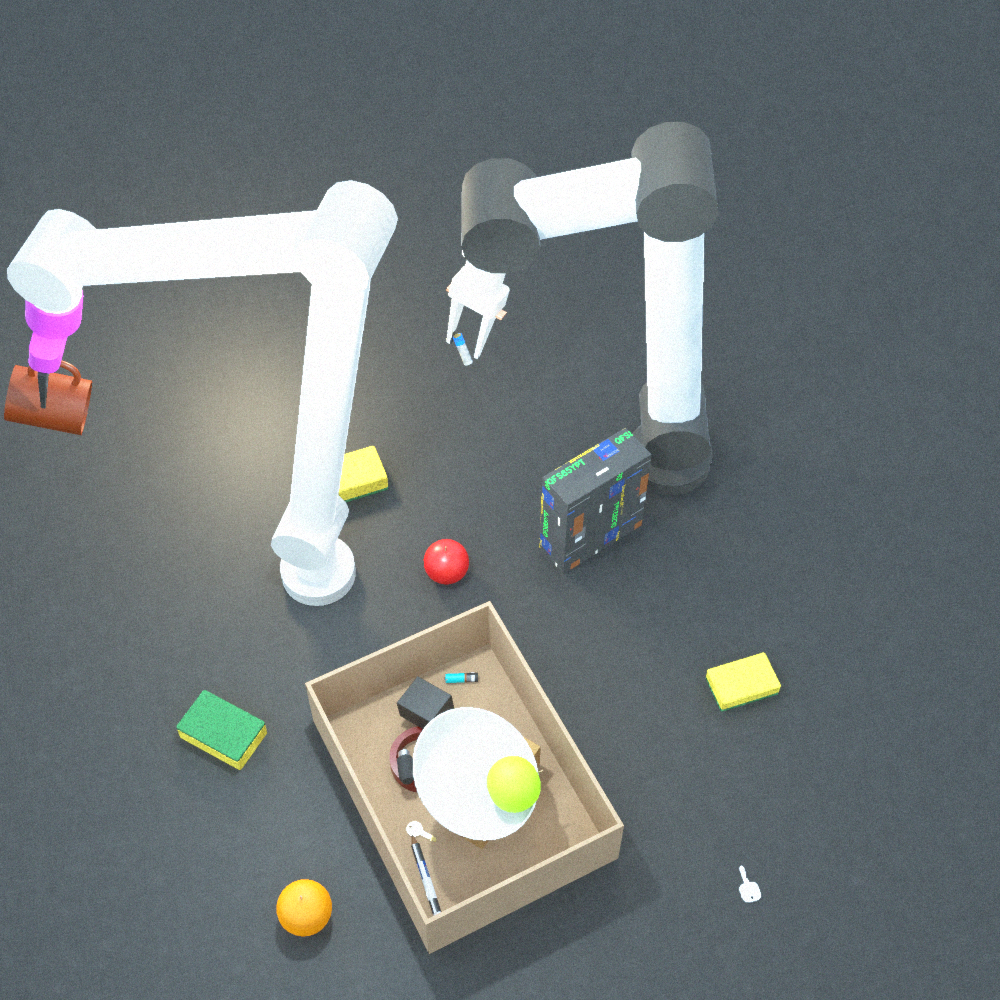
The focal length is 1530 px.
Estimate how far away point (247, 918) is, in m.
2.128
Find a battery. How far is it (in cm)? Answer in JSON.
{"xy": [461, 677], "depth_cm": 232.4}
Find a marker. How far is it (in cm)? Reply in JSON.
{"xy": [425, 876], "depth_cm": 214.7}
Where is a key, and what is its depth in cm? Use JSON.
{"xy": [748, 889], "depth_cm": 214.9}
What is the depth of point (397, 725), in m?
2.293
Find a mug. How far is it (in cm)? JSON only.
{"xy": [58, 402], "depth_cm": 222.9}
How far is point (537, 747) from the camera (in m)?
2.205
